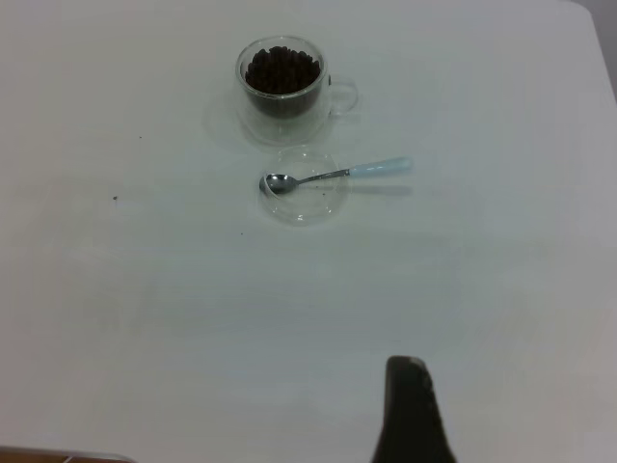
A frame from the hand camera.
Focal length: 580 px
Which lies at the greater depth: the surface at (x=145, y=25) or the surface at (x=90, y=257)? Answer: surface at (x=145, y=25)
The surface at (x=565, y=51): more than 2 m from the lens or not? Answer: Nope.
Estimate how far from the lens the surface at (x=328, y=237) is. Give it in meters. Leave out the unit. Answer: 0.544
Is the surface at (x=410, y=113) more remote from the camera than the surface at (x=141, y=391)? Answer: Yep.
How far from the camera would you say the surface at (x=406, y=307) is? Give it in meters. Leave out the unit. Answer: 0.505
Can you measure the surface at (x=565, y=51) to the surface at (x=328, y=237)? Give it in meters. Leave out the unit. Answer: 0.361
